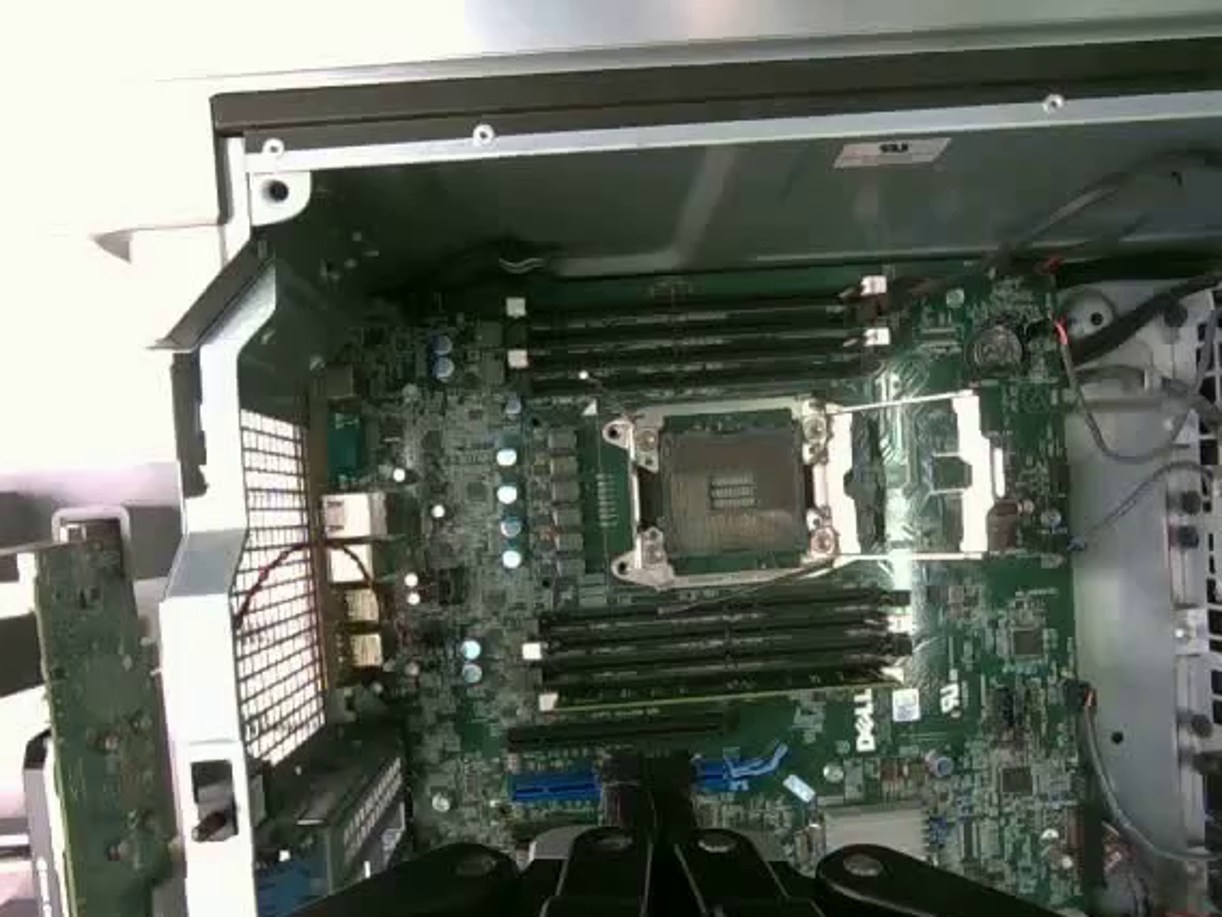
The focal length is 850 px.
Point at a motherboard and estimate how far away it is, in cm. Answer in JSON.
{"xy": [734, 522], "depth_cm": 35.3}
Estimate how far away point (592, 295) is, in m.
0.348
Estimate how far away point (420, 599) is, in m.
0.347
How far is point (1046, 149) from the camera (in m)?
0.231
